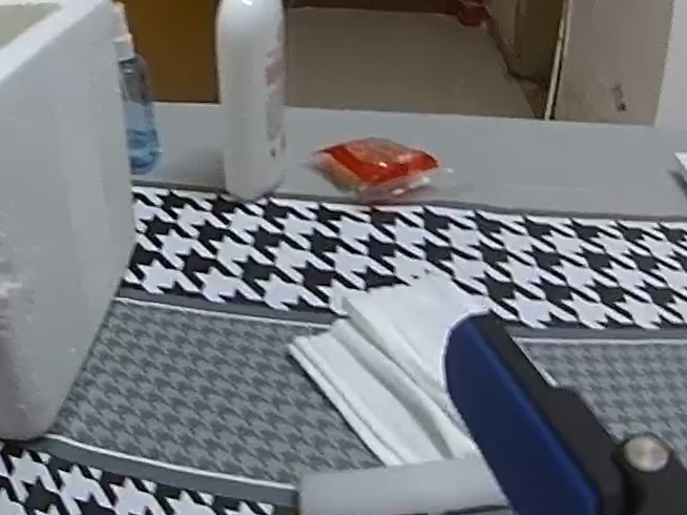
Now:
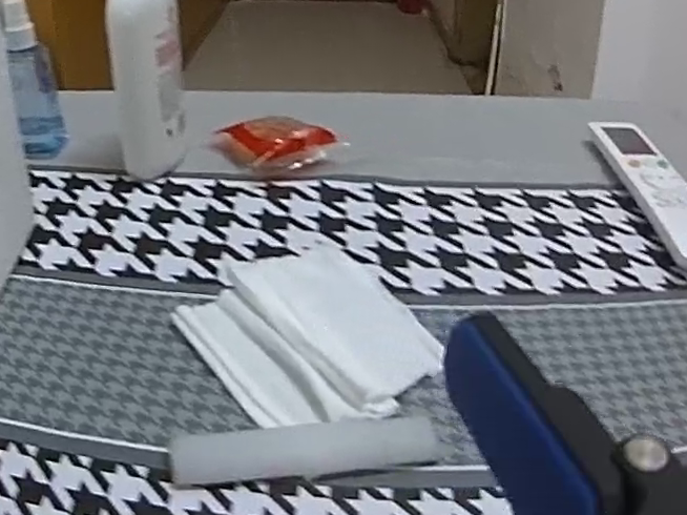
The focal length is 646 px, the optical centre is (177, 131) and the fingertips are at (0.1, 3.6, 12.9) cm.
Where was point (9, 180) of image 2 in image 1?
[118, 200]
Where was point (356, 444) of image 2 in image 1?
[480, 480]
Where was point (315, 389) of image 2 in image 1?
[437, 424]
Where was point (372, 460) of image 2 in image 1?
[493, 497]
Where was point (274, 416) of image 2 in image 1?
[398, 453]
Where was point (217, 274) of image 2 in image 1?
[329, 303]
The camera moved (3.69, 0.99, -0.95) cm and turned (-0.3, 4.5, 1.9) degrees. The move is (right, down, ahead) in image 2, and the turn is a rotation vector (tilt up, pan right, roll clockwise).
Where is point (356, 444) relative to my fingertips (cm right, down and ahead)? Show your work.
Match in image 1: (480, 480)
Lens distortion: too large to triangulate
Depth ≈ 22.5 cm
Right of the camera ≈ 7.0 cm
Down from the camera ≈ 12.3 cm
Offset = (right, down, depth) - fingertips = (7.0, 12.3, 22.5) - (0.1, 3.6, 12.9) = (6.9, 8.7, 9.6) cm
If I closed now, would that point be between the fingertips? no
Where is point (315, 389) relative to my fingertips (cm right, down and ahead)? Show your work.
Match in image 1: (437, 424)
Lens distortion: too large to triangulate
Depth ≈ 25.6 cm
Right of the camera ≈ 5.9 cm
Down from the camera ≈ 11.0 cm
Offset = (right, down, depth) - fingertips = (5.9, 11.0, 25.6) - (0.1, 3.6, 12.9) = (5.8, 7.4, 12.7) cm
If I closed now, would that point be between the fingertips? no
